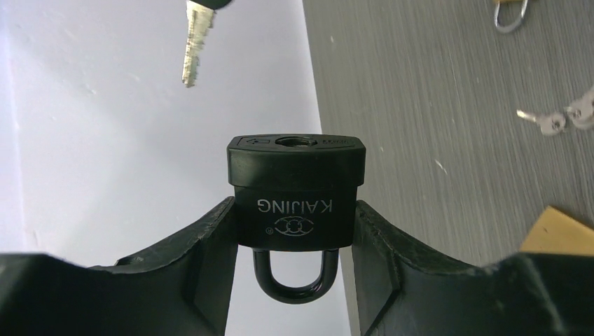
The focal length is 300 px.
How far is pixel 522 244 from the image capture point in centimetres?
29.0

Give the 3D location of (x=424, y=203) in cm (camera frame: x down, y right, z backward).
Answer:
(4.8, 18.1, -42.9)

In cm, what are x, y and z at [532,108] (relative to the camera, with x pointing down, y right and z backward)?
(-5.8, 22.4, -28.4)

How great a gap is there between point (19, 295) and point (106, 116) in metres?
0.656

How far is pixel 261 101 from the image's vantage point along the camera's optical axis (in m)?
0.681

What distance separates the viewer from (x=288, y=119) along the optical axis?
0.699 meters

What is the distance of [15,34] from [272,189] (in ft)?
2.318

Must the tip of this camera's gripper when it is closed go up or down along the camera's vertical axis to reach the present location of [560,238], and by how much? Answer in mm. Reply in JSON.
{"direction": "down", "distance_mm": 42}

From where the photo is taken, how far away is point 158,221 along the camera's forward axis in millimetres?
597

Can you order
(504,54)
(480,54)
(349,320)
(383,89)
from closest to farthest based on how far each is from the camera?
(504,54) < (480,54) < (383,89) < (349,320)

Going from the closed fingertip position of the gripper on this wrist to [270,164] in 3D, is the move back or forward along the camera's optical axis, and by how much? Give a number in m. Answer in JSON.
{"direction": "back", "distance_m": 0.032}

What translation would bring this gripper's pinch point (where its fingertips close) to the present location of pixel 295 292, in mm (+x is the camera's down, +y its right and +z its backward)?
(43, 2, -1)

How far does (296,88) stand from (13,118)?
0.547 m

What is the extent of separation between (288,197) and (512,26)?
1.005 ft

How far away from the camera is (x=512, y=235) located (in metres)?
0.316

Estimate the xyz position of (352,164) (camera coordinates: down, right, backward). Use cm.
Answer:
(-0.2, 2.3, -12.2)

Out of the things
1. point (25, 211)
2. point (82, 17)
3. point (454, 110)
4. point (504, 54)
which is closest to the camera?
point (504, 54)

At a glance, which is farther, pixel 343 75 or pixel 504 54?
pixel 343 75

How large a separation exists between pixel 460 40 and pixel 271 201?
0.338 metres

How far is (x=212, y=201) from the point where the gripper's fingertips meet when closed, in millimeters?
514

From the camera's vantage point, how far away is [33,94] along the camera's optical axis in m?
0.550

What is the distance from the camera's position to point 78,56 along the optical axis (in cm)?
57.5

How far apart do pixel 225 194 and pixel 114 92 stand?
29.6cm

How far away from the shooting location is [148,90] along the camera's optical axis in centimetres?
60.9

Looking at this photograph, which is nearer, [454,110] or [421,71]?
[454,110]

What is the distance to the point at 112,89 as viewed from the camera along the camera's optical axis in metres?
0.589

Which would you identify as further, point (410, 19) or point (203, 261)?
point (410, 19)
